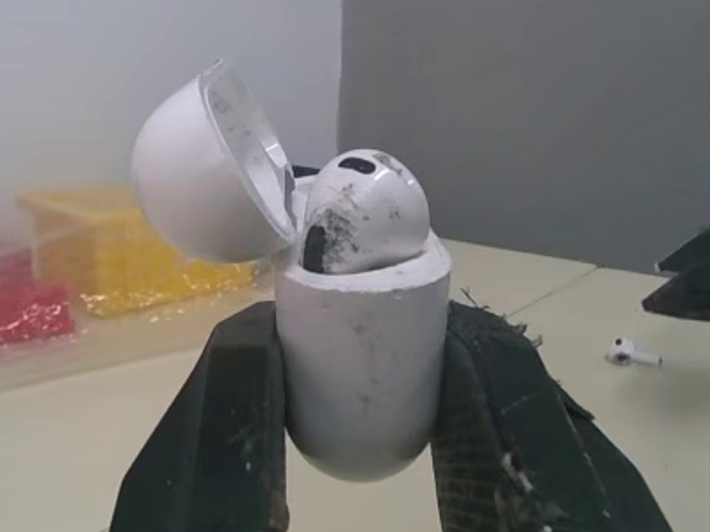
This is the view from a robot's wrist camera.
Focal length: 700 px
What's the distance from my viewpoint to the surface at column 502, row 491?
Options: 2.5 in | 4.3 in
2.5 in
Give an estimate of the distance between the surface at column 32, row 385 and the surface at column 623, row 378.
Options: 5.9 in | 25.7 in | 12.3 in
12.3 in
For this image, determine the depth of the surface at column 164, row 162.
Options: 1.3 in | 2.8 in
2.8 in
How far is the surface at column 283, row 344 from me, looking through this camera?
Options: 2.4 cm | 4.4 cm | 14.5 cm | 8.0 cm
8.0 cm
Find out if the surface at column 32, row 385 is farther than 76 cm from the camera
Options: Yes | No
No
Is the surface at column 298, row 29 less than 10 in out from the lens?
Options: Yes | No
No
